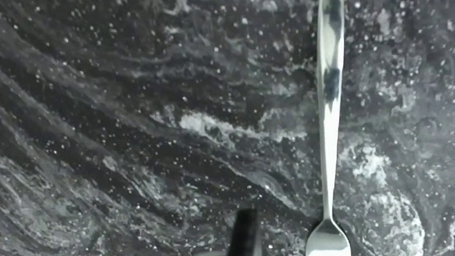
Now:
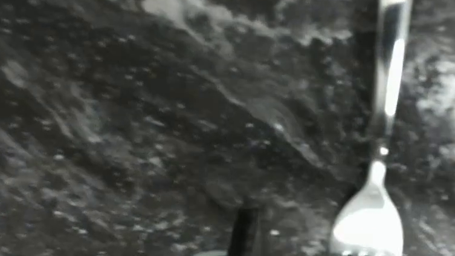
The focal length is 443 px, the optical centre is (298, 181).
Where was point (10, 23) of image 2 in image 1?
[105, 137]
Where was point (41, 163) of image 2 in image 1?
[128, 210]
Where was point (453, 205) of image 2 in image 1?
[382, 229]
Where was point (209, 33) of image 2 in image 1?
[220, 137]
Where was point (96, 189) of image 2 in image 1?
[161, 224]
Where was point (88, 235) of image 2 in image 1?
[158, 249]
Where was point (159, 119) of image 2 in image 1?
[195, 185]
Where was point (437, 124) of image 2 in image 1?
[367, 183]
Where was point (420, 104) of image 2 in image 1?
[354, 172]
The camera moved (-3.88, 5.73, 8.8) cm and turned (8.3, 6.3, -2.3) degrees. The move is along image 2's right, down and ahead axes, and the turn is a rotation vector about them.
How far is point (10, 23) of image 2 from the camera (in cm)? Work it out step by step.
Same point in image 1: (105, 137)
Lens distortion: small
Without the rotation = (105, 137) rotated by (-8.3, -6.3, 2.3) degrees = (46, 192)
Parallax in y = 192 - 23 = 169 px
Pixels from centre = 192 - 181 = 11 px
Depth = (focal length * move down - pixels from centre * move ahead) / parallax = (443 * 5.73 - 11 * 8.8) / 169 = (2538.39 - 96.8) / 169 = 2441.59 / 169 = 14.4 cm
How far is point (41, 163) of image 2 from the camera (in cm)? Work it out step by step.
Same point in image 1: (128, 210)
Lens distortion: small
Without the rotation = (128, 210) rotated by (-8.3, -6.3, 2.3) degrees = (63, 270)
Parallax in y = 270 - 163 = 107 px
Pixels from centre = 270 - 181 = 89 px
Depth = (focal length * move down - pixels from centre * move ahead) / parallax = (443 * 5.73 - 89 * 8.8) / 107 = (2538.39 - 783.2) / 107 = 1755.19 / 107 = 16.4 cm
